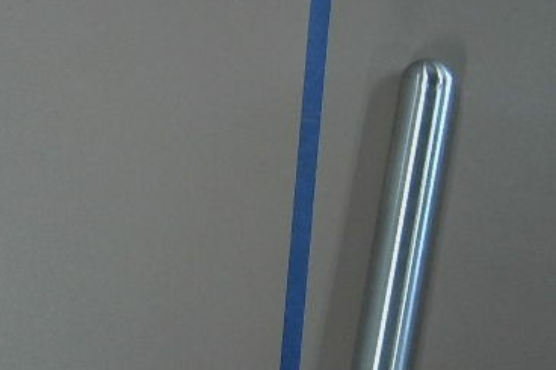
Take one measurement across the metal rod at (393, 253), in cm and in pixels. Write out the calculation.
Actual size: about 2.5 cm
Edges: (374, 250), (427, 260)
Size in pixels = sqrt((427 - 374)^2 + (260 - 250)^2) = 54 px
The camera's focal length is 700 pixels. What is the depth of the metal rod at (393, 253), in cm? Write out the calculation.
Distance from the camera = focal length * actual size / size in pixels = 700 * 2.5 / 54 = 32.4 cm
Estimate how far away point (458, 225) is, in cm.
34.7
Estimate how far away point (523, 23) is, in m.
0.344
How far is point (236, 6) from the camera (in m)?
0.339
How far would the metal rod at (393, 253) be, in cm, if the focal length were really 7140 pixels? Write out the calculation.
Distance from the camera = focal length * actual size / size in pixels = 7140 * 2.5 / 54 = 330.6 cm
